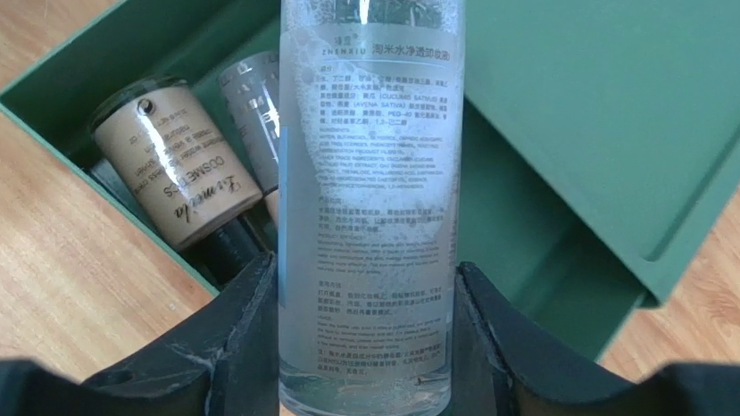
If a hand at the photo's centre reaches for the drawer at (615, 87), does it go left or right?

right

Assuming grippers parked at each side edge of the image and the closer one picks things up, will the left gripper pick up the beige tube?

yes

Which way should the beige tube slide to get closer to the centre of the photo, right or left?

right

